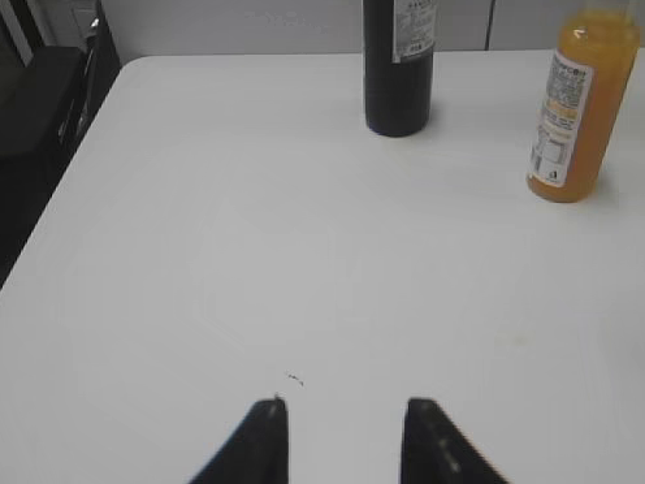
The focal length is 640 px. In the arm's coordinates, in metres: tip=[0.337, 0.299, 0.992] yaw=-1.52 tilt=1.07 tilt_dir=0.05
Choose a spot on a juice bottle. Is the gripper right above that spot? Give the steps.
Juice bottle: pixel (581, 108)
Where the gripper would land: below the image
Offset right in the image ~ 0.167 m
Offset up in the image ~ 0.323 m
Image right, in the arm's axes = (cos(yaw), sin(yaw)) = (cos(-1.52), sin(-1.52)) = (0.051, -0.999)
Image up, in the arm's axes = (-sin(yaw), cos(yaw)) = (0.999, 0.051)
Move = offset right * image right + offset up * image up = 0.167 * (0.051, -0.999) + 0.323 * (0.999, 0.051) = (0.331, -0.150) m
Target = tip + move = (0.337, 0.299) + (0.331, -0.150) = (0.668, 0.149) m
Distance to move = sqrt(0.331**2 + (-0.150)**2) = 0.363 m
Lined up (within 0.02 m)? 0.363 >= 0.02, so no
